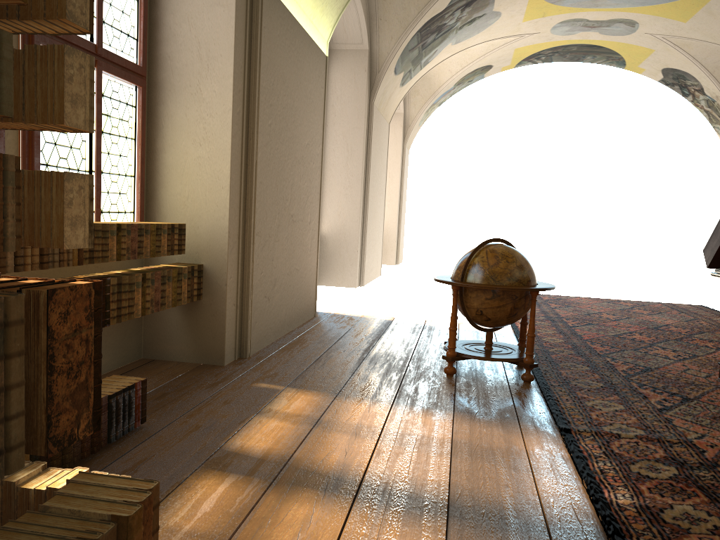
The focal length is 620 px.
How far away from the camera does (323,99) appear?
9393 mm

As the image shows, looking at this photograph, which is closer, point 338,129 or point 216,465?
point 216,465

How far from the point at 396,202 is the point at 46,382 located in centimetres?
1992

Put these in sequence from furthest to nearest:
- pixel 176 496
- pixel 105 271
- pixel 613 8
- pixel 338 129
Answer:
pixel 613 8, pixel 338 129, pixel 105 271, pixel 176 496

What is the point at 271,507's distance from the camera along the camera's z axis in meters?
3.36

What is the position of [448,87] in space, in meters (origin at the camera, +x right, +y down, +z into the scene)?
(2.99, -6.61, 21.15)

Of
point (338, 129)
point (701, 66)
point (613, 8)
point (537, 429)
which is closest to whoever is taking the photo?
point (537, 429)

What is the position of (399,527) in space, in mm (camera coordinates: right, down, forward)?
(202, 1268, 3223)

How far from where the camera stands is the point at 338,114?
1381 centimetres

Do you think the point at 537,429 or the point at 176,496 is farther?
the point at 537,429

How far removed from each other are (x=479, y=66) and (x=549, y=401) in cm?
1724

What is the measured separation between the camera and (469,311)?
6.49 metres

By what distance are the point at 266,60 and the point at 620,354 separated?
5595 mm

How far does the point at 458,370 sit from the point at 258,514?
3818 mm

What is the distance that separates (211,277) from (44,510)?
14.3 feet

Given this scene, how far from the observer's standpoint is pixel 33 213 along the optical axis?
215 cm

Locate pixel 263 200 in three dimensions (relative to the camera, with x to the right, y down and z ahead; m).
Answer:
(-1.08, -0.92, 6.96)

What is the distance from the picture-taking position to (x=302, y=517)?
10.7 ft

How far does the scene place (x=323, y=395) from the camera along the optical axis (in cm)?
551

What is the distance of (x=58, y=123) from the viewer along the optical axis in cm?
210

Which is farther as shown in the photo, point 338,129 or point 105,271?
point 338,129

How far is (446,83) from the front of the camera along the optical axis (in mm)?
20557

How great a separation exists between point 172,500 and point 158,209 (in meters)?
3.68
